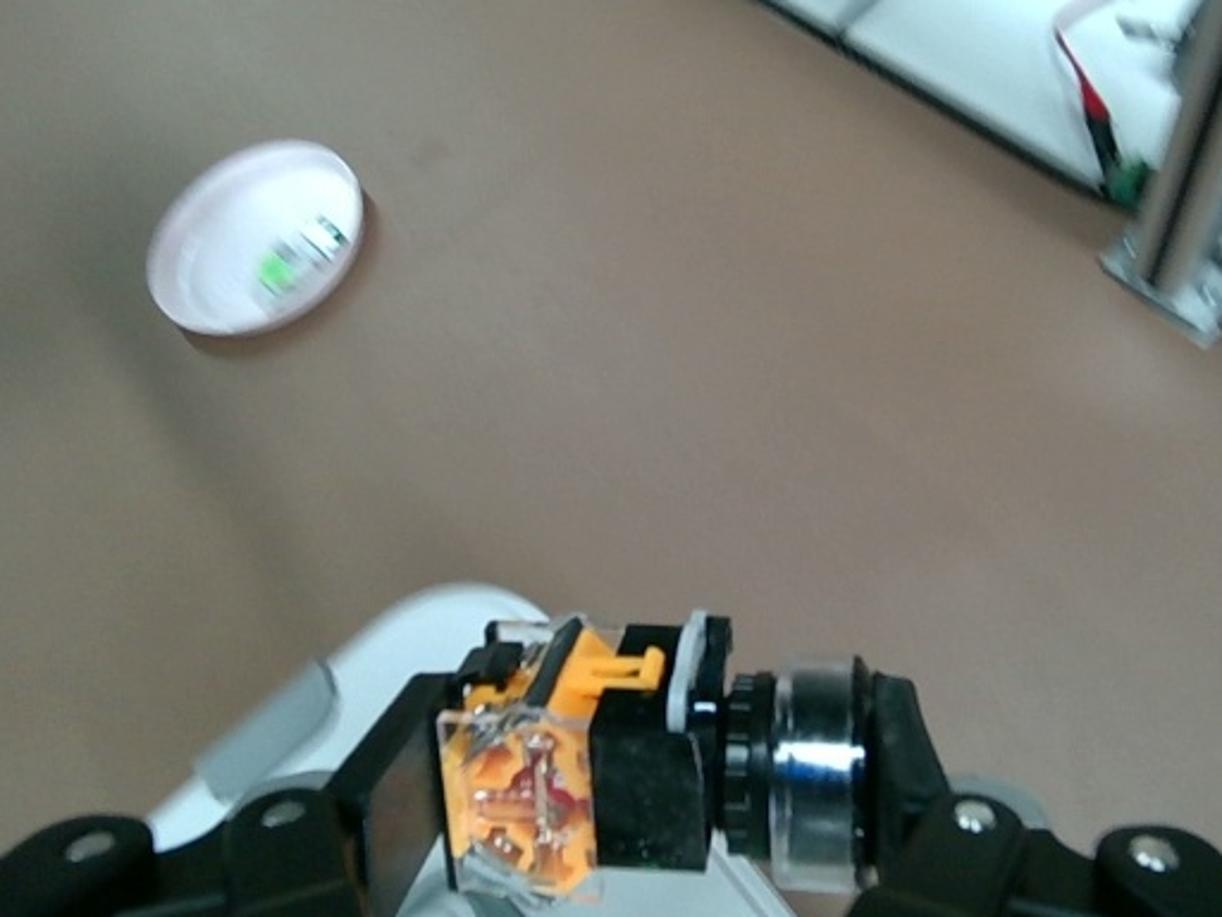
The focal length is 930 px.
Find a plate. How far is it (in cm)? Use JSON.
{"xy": [256, 242], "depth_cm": 76.4}
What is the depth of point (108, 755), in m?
0.579
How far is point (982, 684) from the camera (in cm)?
49.7
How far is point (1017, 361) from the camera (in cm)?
58.3
